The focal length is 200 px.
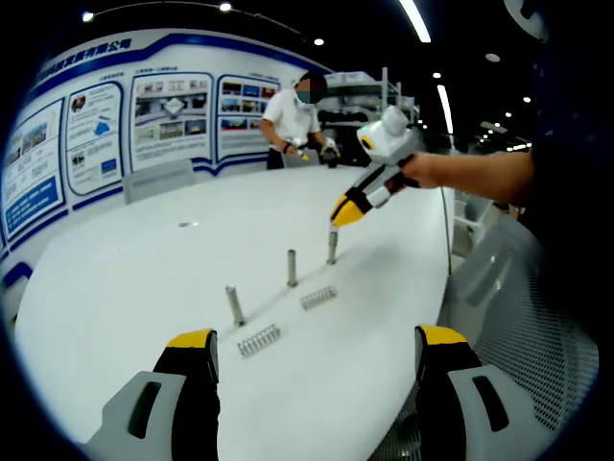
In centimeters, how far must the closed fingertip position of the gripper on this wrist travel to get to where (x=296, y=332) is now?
12.5

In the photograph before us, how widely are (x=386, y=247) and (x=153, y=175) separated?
1.127 m

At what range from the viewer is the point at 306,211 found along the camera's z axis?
606 millimetres

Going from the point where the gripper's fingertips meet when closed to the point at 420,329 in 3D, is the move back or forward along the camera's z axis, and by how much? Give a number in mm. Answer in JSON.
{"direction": "back", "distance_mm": 25}

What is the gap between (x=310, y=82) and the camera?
1.151 metres

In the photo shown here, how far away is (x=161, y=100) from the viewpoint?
4.241 ft

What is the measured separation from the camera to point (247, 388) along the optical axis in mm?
152

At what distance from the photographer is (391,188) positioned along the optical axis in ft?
0.921

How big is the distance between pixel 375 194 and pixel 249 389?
0.287 meters

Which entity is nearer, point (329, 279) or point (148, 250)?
point (329, 279)

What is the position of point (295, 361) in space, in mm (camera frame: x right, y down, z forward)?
(-17, 134, 188)

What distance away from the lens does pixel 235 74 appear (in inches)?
69.60

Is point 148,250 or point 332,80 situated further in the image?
point 332,80

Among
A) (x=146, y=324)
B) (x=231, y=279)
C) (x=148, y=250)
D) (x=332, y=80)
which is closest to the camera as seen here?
(x=146, y=324)

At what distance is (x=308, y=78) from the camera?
3.759 feet

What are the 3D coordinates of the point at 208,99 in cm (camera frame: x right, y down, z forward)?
(-116.7, -155.1, 170.4)

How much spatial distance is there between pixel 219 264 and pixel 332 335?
0.235 m

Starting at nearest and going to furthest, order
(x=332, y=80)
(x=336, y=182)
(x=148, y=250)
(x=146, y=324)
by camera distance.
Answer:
(x=146, y=324)
(x=148, y=250)
(x=336, y=182)
(x=332, y=80)

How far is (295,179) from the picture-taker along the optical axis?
1.077 m

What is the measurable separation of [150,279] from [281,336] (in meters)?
0.264

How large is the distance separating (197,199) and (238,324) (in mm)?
665

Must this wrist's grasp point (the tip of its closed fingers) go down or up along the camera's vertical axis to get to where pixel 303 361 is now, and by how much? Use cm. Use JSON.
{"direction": "down", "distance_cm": 7.5}

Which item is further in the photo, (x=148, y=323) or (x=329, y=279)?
(x=329, y=279)

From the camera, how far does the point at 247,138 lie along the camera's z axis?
234.2 centimetres

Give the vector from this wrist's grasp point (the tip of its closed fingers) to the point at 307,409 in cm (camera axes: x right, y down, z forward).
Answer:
(-0.7, 10.1, 2.2)

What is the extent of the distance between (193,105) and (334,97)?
194.9 centimetres

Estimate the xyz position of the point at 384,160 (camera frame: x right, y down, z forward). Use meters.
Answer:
(0.111, -0.115, 0.282)
